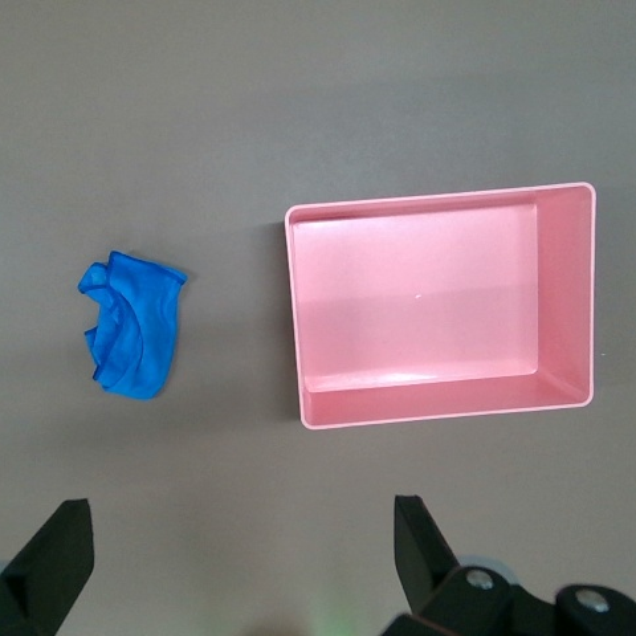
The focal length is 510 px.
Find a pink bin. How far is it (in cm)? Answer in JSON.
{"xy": [443, 305], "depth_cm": 63.5}
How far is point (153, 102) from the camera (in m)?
0.60
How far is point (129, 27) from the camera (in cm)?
58.5
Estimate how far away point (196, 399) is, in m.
0.66
